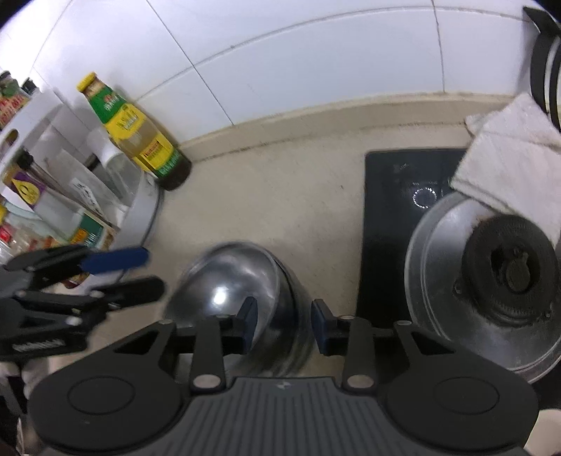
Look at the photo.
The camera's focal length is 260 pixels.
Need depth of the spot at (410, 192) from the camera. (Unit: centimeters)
about 25.6 centimeters

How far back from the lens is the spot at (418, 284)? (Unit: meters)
about 0.202 meters

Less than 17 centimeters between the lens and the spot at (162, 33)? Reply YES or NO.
NO

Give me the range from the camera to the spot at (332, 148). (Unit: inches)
about 13.6 inches

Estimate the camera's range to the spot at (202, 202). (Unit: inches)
about 15.6 inches

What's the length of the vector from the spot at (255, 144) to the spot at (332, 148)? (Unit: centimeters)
about 13.6 centimeters

